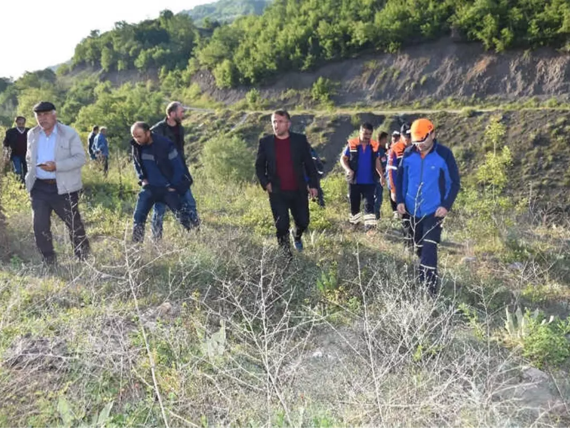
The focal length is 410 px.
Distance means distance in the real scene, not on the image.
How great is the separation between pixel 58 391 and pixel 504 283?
153 inches

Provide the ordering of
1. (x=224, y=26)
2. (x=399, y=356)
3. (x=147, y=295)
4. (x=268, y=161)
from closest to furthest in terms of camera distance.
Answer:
(x=399, y=356), (x=147, y=295), (x=268, y=161), (x=224, y=26)

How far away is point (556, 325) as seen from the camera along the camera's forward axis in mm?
3069

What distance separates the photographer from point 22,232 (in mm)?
5305

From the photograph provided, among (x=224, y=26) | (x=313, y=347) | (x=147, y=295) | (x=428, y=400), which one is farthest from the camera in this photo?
(x=224, y=26)

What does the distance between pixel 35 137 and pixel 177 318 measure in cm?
264

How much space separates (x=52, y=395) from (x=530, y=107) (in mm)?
28113

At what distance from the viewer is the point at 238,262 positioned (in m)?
3.95

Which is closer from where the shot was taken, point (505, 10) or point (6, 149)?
point (6, 149)

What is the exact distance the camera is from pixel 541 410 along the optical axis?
2274 millimetres

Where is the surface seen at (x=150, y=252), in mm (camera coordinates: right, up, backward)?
(-1399, -398, -4261)

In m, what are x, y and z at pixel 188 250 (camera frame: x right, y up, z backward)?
(-0.98, -0.37, -4.16)

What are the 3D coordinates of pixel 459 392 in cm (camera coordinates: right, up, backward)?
(93, -95, -216)

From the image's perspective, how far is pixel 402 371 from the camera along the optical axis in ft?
8.11

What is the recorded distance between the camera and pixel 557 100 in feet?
80.6

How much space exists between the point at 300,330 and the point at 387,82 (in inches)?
1276

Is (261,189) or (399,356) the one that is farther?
(261,189)

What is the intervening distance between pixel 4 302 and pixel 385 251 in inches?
144

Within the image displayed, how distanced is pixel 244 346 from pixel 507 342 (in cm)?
194

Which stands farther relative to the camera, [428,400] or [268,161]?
[268,161]

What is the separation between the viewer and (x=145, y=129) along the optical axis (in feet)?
15.5

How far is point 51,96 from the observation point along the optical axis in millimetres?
58070

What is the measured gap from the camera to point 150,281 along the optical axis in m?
3.83
